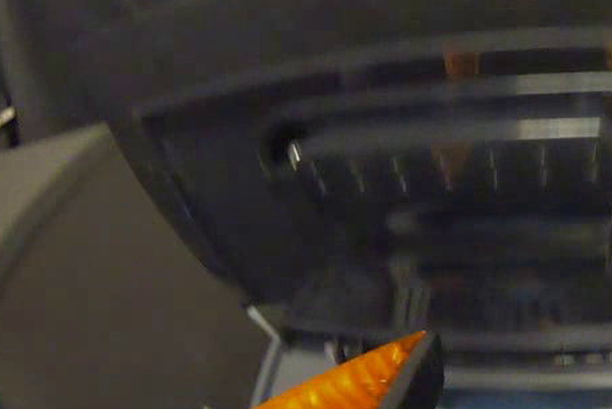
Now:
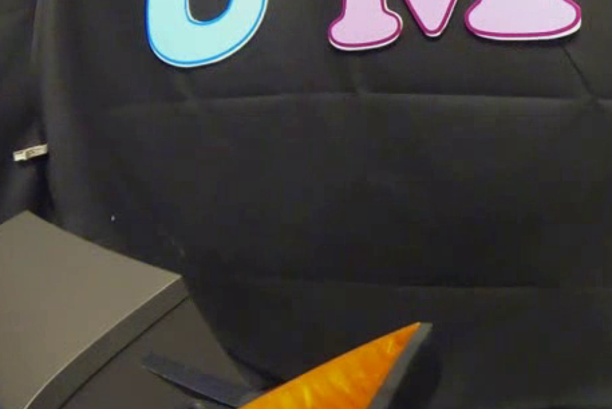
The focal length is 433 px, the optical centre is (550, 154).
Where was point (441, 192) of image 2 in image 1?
[393, 33]
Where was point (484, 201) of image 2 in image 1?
[431, 37]
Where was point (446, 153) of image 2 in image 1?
out of view
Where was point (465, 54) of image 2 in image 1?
out of view
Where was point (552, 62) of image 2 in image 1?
out of view
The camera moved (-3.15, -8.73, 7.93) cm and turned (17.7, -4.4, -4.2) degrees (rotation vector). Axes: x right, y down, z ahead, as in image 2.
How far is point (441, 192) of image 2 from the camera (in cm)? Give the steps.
Match in image 1: (393, 33)
Lens distortion: too large to triangulate
Estimated depth: about 56.3 cm
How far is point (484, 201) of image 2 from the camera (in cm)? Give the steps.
Match in image 1: (431, 37)
Lens distortion: too large to triangulate
Estimated depth: about 56.6 cm
